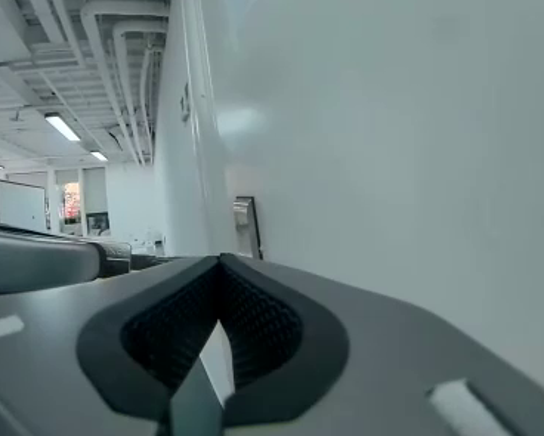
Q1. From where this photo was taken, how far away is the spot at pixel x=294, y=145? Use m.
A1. 0.234 m

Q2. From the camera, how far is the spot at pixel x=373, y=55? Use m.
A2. 0.130 m

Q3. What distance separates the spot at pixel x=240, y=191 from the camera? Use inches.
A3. 15.1 in

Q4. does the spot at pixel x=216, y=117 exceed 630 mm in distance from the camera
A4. No

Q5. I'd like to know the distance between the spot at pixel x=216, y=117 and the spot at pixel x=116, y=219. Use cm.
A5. 476.2 cm

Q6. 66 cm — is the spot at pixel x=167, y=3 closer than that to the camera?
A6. No

